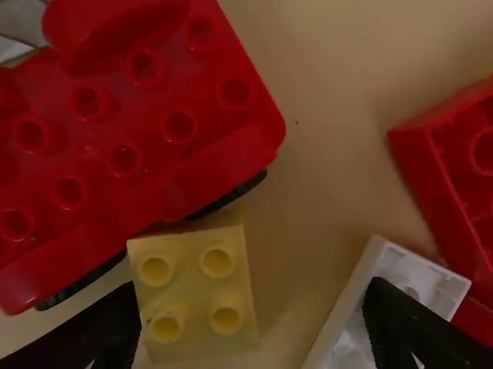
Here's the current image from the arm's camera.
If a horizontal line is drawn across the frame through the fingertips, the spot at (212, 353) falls below it.
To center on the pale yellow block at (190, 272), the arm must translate left.
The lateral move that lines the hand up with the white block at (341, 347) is 1.1 in to the right.
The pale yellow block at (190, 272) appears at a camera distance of 3.2 in.
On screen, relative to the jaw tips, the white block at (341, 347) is lower.
